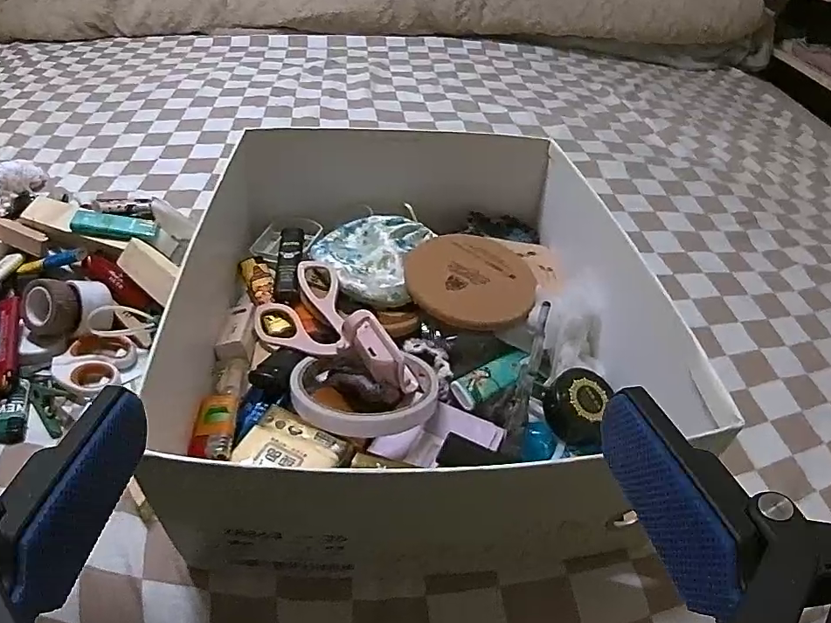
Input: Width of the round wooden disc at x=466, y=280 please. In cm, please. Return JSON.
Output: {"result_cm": 9.5}
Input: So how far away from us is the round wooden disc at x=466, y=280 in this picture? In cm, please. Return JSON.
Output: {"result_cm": 37.8}
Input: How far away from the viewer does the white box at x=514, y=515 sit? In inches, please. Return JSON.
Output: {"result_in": 8.0}
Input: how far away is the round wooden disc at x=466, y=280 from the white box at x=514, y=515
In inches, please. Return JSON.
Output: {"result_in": 7.7}
